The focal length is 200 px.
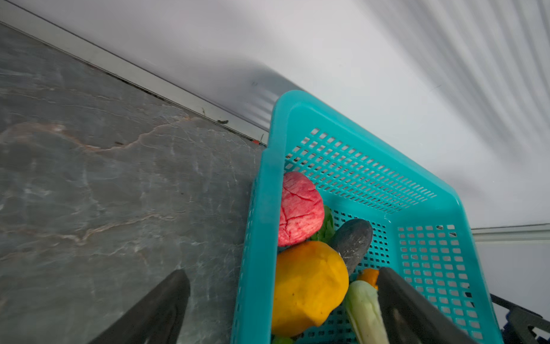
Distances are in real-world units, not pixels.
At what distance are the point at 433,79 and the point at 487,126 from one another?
0.12 m

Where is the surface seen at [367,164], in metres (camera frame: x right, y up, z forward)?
(0.106, 0.009, 0.228)

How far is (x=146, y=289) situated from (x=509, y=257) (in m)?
0.86

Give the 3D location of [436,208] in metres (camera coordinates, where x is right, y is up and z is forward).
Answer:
(0.250, -0.053, 0.308)

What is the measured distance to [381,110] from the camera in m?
0.24

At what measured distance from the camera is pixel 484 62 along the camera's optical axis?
0.592 ft

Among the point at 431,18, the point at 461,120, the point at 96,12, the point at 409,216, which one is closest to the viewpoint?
the point at 431,18

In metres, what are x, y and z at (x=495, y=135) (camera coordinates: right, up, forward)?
(0.292, 0.045, 0.259)

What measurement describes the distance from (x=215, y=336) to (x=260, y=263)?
0.377 ft

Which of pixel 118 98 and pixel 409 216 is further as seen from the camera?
pixel 409 216

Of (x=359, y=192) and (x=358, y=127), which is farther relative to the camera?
(x=359, y=192)

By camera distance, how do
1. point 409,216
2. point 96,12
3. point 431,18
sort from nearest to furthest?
point 431,18
point 96,12
point 409,216

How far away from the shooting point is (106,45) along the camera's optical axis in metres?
0.20

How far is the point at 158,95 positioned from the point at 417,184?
0.33 metres

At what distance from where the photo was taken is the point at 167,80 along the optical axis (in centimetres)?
22.2

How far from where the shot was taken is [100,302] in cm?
14.5

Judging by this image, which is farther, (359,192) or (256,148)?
(359,192)

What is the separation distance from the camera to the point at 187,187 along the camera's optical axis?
0.20 metres

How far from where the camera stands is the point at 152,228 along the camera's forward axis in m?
0.17

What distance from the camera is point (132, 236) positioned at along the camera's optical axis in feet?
0.54

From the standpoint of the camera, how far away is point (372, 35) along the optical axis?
16.7 cm

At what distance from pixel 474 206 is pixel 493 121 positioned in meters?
0.34

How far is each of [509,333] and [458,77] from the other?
1.066 ft
